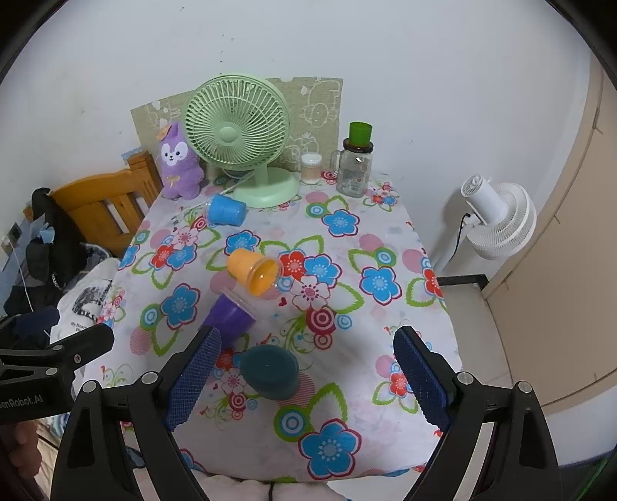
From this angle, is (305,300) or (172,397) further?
(305,300)

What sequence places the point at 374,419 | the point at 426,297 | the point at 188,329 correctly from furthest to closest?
the point at 426,297 → the point at 188,329 → the point at 374,419

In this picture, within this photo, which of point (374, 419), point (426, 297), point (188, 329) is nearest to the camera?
point (374, 419)

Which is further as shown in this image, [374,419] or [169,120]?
[169,120]

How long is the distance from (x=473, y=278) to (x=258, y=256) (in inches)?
55.98

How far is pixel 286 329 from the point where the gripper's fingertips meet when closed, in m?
0.26

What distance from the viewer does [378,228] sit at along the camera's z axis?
0.52 m

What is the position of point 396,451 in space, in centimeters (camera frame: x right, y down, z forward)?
(12.9, 26.9, 24.4)

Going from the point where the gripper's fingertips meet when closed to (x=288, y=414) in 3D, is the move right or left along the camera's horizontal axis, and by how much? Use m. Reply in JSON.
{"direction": "left", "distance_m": 0.027}

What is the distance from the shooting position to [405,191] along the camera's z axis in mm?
744

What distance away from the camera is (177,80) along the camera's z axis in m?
0.41

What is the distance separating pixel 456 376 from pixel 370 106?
66.0cm

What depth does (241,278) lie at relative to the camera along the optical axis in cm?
38.6

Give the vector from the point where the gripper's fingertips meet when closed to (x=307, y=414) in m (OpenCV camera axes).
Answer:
(0.001, 0.177, 0.158)

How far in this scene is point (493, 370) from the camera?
92.3 cm

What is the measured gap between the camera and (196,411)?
0.918 ft

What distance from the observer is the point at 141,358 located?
12.75 inches

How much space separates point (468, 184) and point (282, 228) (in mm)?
593

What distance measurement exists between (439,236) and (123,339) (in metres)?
1.13

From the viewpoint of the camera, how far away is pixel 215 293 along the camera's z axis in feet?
1.36

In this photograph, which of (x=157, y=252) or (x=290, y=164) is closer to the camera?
(x=157, y=252)

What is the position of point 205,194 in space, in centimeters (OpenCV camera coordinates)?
(-28.7, -19.6, 61.0)

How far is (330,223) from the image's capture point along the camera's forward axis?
1.729 feet

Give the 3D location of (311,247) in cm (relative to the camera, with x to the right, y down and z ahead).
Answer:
(1.0, -3.4, 48.2)

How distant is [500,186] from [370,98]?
20.27 inches

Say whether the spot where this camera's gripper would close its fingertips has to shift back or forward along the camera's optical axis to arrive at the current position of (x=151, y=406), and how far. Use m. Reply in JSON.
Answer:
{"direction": "back", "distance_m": 0.076}

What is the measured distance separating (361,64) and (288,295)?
580mm
